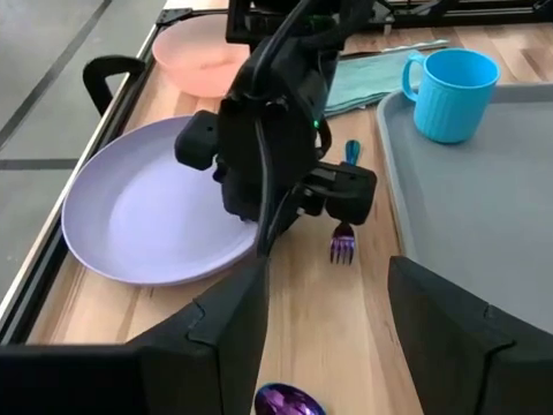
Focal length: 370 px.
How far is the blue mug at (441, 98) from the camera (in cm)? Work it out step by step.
True span: about 11.6 cm
Edge pixels: (427, 137), (460, 48)
Span in pixels = sqrt((460 - 427)^2 + (137 - 48)^2) = 95 px
Distance = focal length * true span / span in pixels = 370 * 11.6 / 95 = 45.2 cm
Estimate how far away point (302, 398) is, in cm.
28.7
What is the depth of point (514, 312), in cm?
33.9
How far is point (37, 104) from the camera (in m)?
2.10
